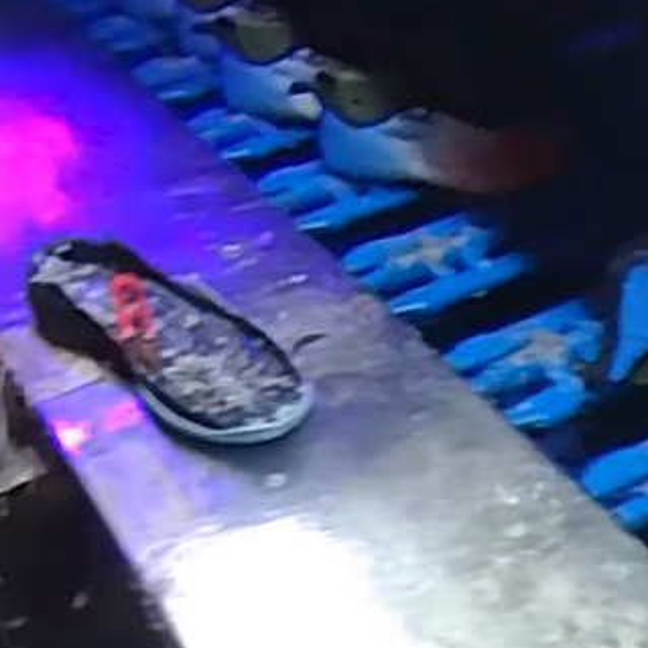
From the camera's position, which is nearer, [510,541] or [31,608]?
[510,541]

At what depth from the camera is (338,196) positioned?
39.77 inches

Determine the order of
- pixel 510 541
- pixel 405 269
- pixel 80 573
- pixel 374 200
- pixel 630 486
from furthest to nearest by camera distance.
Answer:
pixel 374 200 → pixel 405 269 → pixel 80 573 → pixel 630 486 → pixel 510 541

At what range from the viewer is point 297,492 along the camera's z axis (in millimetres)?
678

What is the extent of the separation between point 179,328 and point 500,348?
22.7 cm

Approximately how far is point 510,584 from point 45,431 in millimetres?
328

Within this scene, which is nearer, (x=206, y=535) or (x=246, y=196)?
(x=206, y=535)

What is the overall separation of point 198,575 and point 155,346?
0.177m

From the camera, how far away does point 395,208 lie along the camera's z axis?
1001 mm

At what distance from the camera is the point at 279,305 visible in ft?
2.680

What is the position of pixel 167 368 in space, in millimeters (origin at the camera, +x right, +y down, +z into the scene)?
(-102, 29, 749)

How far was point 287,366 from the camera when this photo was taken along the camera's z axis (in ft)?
2.462

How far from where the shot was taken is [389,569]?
61.9 cm

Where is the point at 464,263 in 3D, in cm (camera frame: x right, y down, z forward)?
(11.0, -4.8, 91.6)

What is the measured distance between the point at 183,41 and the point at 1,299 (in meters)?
0.466

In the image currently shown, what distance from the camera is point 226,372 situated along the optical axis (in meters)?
0.748

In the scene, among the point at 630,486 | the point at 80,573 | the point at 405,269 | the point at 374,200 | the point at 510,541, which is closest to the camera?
the point at 510,541

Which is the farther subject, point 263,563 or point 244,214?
point 244,214

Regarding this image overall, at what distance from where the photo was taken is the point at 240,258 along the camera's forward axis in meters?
0.888

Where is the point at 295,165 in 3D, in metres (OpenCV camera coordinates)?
(-0.026, -0.143, 1.049)

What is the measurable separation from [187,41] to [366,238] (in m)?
0.396

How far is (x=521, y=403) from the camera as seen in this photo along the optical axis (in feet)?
2.571

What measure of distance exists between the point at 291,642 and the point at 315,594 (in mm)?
29
